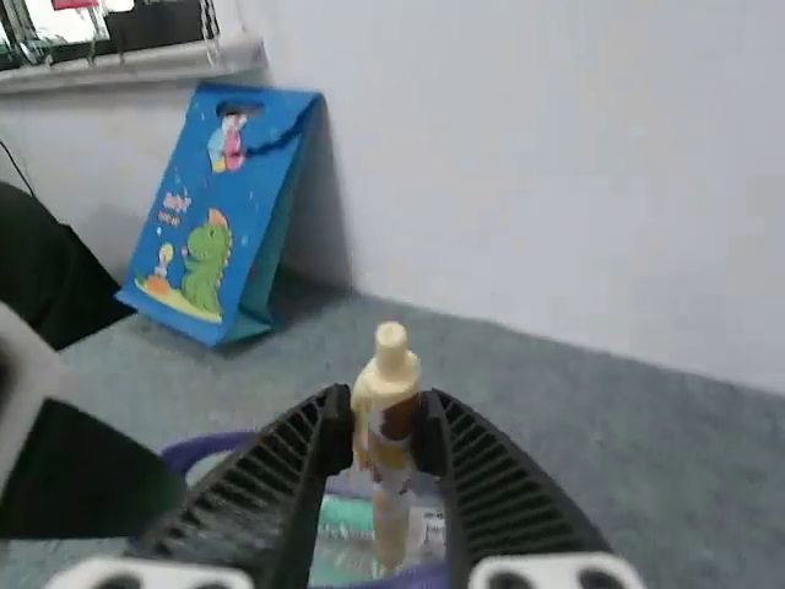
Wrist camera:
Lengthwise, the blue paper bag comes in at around 10 inches.
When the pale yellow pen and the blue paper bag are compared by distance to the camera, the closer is the pale yellow pen.
